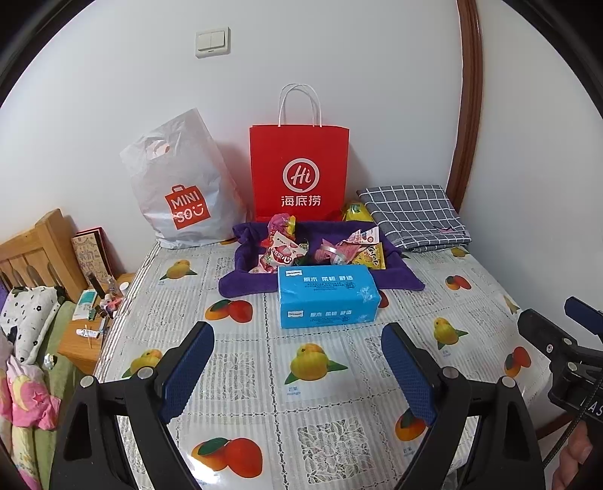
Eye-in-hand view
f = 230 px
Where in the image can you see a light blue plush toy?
Not in view.
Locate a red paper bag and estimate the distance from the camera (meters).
(300, 173), 0.506 m
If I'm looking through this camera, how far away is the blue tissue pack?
0.330 m.
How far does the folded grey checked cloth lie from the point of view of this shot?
0.610 m.
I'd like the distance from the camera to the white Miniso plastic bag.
0.442 m.
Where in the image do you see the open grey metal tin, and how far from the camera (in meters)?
Not in the image.
